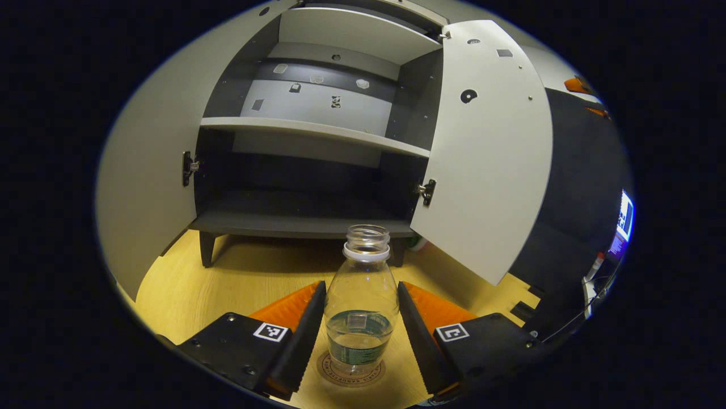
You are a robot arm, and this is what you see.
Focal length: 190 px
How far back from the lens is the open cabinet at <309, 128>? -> 24.8 cm
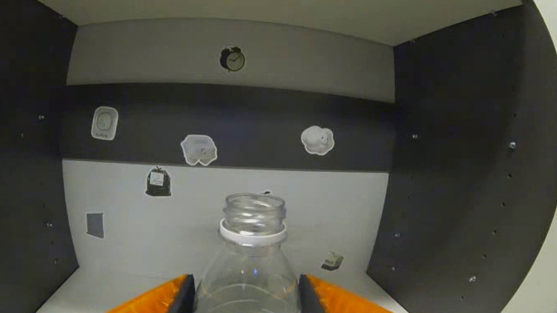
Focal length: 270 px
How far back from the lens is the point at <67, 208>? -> 28.6 cm
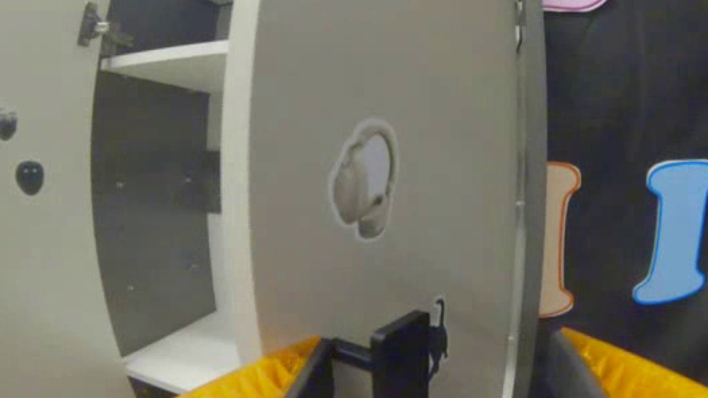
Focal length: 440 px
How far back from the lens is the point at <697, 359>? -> 64.8 cm
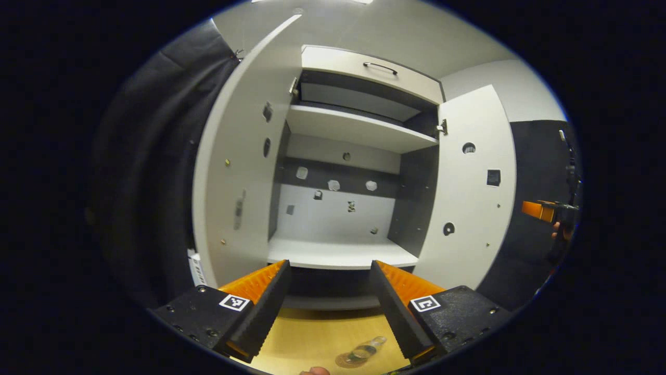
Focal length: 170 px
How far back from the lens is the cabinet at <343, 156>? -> 65.6 cm
